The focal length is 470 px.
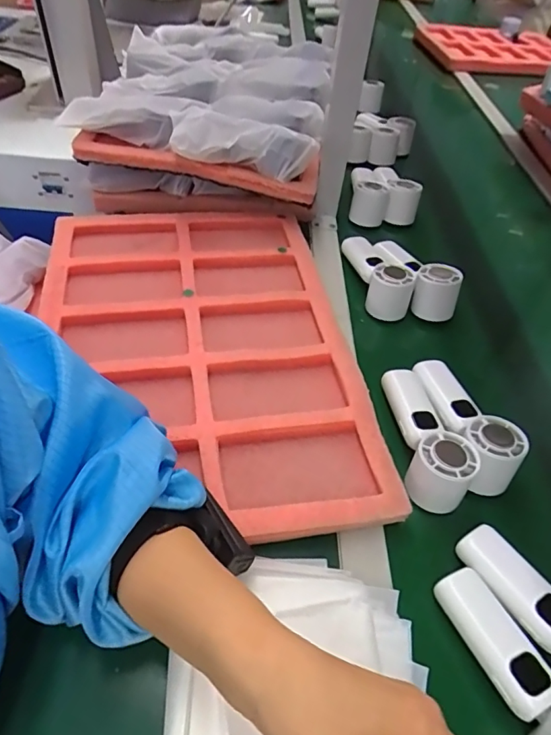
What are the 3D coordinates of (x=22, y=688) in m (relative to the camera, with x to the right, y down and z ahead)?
(-0.166, 0.211, 0.308)

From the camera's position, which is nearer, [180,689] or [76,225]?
[180,689]

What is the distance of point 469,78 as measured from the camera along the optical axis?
47.30 inches

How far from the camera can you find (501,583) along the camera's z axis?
374 mm

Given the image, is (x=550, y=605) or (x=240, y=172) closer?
(x=550, y=605)

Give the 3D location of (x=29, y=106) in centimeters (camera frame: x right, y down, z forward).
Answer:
(-44.2, -46.9, 84.1)

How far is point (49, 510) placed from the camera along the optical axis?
293 millimetres

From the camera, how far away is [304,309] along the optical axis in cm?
57.6

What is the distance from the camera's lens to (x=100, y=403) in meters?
0.329

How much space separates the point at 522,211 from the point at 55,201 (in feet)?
2.798

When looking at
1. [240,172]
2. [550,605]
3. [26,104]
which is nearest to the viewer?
[550,605]

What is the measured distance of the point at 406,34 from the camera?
1.667m

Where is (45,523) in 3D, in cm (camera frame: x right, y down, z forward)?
(-14.3, 9.7, 29.2)

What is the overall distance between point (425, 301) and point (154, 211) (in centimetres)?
39.6

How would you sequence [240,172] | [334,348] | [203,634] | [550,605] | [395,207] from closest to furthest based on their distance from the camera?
[203,634]
[550,605]
[334,348]
[240,172]
[395,207]

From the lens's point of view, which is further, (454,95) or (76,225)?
(454,95)

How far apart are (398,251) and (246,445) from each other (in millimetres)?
371

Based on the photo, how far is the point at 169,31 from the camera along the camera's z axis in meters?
0.837

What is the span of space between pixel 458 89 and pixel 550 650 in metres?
1.311

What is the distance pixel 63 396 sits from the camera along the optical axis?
30.5cm

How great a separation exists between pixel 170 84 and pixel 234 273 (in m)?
0.303

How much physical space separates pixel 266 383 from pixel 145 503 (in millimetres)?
241

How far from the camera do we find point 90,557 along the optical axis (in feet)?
0.902
